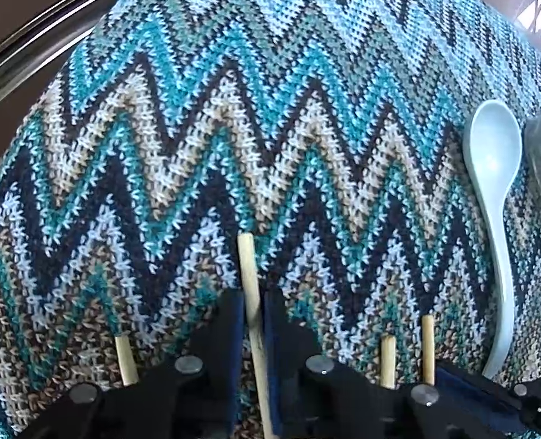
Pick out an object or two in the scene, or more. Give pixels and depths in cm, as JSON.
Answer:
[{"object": "single bamboo chopstick", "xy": [256, 334], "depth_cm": 12.0}]

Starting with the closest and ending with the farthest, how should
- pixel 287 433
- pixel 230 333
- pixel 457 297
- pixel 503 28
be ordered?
pixel 287 433
pixel 230 333
pixel 457 297
pixel 503 28

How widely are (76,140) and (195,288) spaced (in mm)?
75

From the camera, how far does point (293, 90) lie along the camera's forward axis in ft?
0.480

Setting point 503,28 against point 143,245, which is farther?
point 503,28

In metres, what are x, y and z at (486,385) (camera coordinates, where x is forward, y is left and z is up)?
(0.117, -0.098, -0.075)

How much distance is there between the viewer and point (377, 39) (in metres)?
0.170

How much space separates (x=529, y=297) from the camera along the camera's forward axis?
163 millimetres

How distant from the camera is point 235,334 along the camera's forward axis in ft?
0.310

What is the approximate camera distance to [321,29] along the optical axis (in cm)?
16.0

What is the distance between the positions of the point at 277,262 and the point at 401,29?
0.535ft

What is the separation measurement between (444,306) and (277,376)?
0.340 ft

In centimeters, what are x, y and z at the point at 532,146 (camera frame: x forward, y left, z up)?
(17.6, -17.7, 4.7)

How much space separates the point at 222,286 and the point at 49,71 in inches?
8.50

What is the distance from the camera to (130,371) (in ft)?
0.344

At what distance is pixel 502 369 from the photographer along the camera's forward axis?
14.8cm

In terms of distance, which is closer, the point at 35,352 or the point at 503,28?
the point at 35,352

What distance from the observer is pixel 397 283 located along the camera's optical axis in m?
0.140
